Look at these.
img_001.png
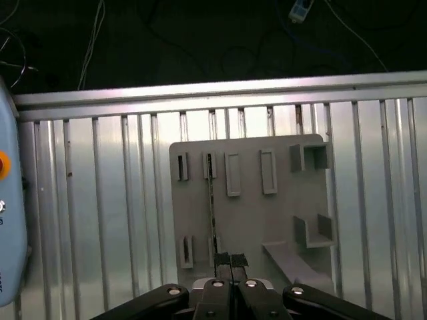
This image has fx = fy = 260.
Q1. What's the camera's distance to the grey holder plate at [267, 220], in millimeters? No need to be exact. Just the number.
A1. 352

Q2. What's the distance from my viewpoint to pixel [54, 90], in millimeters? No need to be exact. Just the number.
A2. 1169

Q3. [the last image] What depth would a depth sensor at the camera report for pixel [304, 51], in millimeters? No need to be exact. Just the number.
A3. 1193

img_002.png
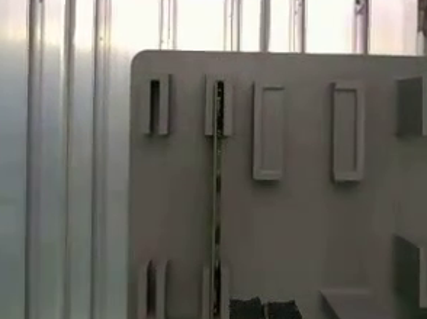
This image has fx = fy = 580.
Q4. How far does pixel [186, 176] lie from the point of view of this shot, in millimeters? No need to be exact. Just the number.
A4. 346

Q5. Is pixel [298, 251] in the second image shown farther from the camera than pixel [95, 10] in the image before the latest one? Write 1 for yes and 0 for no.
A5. 0

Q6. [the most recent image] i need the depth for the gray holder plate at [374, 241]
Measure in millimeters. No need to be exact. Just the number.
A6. 350

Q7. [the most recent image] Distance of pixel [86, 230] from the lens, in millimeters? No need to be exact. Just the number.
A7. 357

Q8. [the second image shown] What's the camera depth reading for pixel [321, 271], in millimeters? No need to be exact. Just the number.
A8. 351

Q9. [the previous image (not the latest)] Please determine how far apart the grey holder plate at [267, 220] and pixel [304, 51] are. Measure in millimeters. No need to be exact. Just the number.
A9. 1081

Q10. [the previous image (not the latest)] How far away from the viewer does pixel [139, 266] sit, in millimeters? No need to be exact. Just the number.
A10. 356

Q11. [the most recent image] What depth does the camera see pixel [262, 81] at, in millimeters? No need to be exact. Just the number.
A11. 337

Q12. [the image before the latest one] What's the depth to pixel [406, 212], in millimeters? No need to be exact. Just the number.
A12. 363

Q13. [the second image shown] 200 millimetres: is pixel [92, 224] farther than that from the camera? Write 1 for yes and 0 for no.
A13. 1

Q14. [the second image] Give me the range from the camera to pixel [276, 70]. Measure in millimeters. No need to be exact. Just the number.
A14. 340

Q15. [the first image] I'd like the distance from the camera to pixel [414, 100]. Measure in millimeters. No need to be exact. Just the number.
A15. 366

